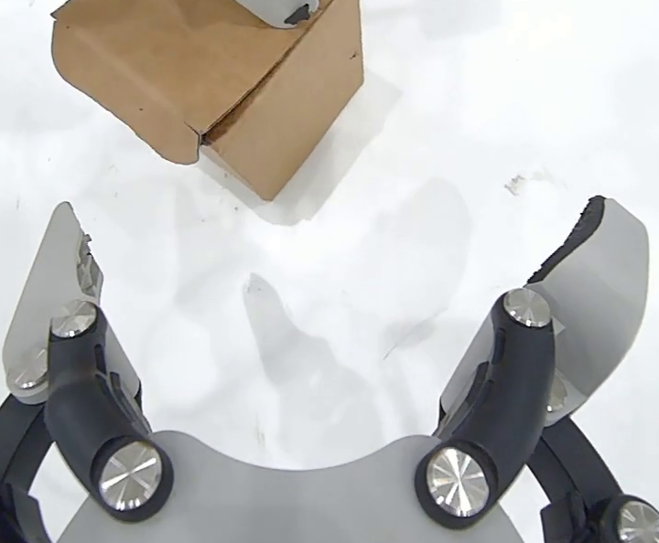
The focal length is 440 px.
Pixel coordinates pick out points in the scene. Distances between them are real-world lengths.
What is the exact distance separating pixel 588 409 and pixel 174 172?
220mm

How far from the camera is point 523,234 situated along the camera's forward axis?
19.6 cm

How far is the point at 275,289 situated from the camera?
0.212 metres

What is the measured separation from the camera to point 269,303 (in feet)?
0.696

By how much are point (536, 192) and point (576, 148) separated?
0.093 ft

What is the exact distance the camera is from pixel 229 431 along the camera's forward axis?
0.693ft

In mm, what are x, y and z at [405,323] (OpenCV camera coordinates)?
(30, 23, 202)

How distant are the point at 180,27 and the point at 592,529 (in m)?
0.161

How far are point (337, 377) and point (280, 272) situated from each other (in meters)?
0.053

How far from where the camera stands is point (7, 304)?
23.5 cm

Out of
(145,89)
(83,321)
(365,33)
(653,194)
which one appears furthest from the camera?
(365,33)

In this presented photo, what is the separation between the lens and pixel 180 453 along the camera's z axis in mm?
66

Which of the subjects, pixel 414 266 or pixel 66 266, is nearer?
pixel 66 266

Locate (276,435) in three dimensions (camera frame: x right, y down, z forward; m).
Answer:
(-0.026, 0.072, 0.208)

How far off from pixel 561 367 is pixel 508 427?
2.2cm

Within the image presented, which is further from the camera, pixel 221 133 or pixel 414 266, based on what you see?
pixel 414 266

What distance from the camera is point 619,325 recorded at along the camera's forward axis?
82 mm

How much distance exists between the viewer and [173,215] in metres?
0.223

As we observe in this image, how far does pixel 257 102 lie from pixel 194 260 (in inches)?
4.22

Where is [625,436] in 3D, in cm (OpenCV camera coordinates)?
(11.6, 6.6, 18.6)

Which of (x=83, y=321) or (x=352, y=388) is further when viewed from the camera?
(x=352, y=388)

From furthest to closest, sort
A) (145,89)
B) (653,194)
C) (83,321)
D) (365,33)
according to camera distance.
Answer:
(365,33) > (653,194) > (145,89) > (83,321)

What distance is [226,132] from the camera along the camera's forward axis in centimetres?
13.5
